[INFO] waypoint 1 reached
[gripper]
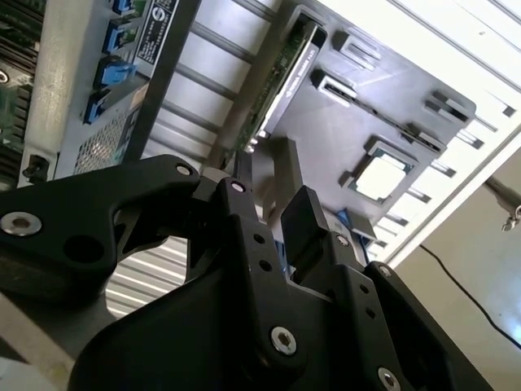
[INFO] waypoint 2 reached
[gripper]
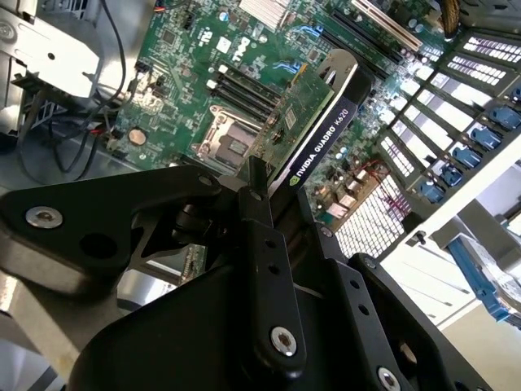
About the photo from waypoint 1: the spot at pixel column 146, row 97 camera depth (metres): 0.30
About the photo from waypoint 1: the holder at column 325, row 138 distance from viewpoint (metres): 0.33
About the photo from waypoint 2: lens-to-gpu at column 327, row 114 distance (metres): 0.12
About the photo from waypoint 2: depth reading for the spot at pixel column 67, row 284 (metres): 0.06
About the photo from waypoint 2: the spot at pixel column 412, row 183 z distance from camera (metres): 0.30
